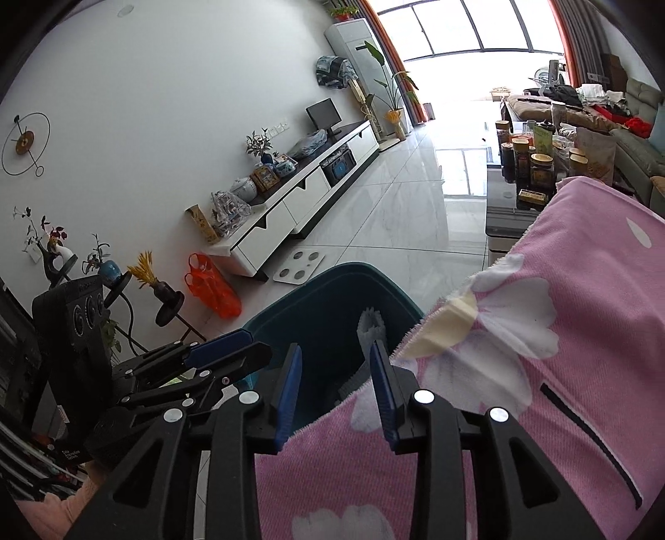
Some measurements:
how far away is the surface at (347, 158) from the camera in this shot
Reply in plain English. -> The surface at (347, 158) lies at roughly 199.0 centimeters from the camera.
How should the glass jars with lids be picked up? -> Grip each jar firmly around its body rather than by the lid, and keep it upright.
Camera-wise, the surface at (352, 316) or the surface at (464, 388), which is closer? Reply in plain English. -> Out of the surface at (352, 316) and the surface at (464, 388), closest to the camera is the surface at (464, 388).
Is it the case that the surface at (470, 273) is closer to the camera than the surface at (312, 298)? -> no
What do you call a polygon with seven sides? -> A polygon with seven sides is called a heptagon.
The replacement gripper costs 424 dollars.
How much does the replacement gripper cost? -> 424 dollars
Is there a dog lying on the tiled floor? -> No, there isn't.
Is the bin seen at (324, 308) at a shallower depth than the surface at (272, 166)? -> yes
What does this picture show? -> A gripper reaches toward a pink floral cloth and an open container in a bright living room with a long white cabinet, plants and a sofa.
